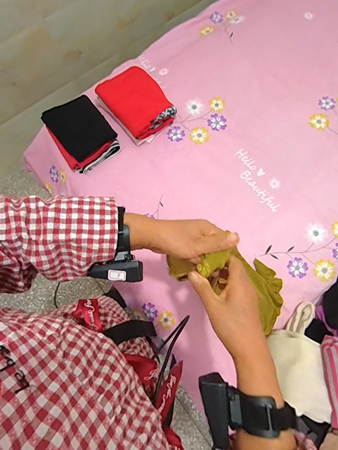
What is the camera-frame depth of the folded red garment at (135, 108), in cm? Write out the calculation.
Edge pixels: (116, 75), (158, 132)
Real span across the view ≈ 25.1 cm
Span in the image = sqrt((158 - 116)^2 + (132 - 75)^2) = 71 px
Focal length ≈ 250 px
Depth = focal length * real span / span in the image = 250 * 25.1 / 71 = 88.4 cm
